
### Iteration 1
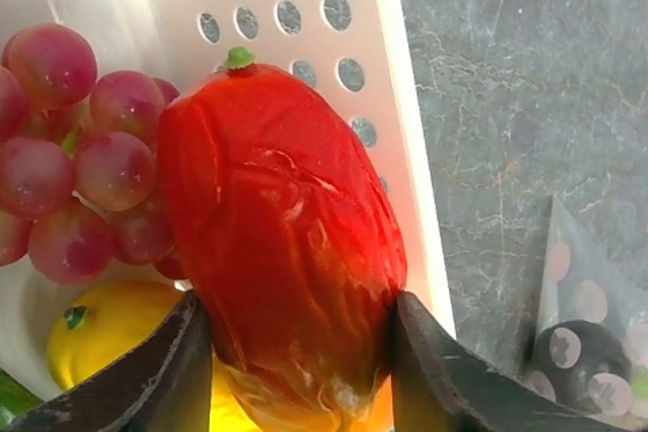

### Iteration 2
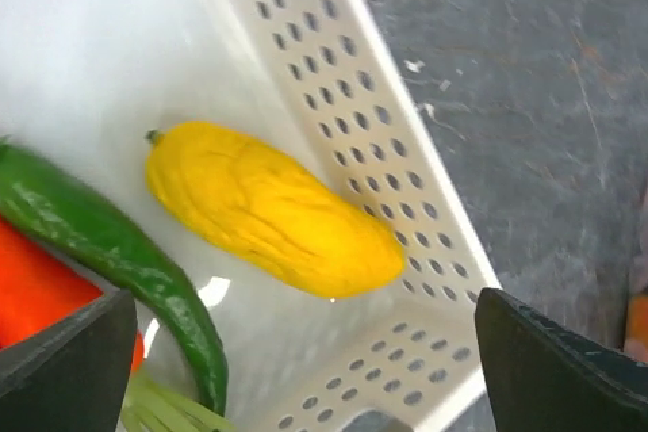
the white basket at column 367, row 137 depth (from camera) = 9.7 in
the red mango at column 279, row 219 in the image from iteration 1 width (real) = 1.8 in
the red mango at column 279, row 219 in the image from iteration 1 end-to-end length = 3.0 in
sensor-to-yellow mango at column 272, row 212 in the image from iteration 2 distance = 9.4 in
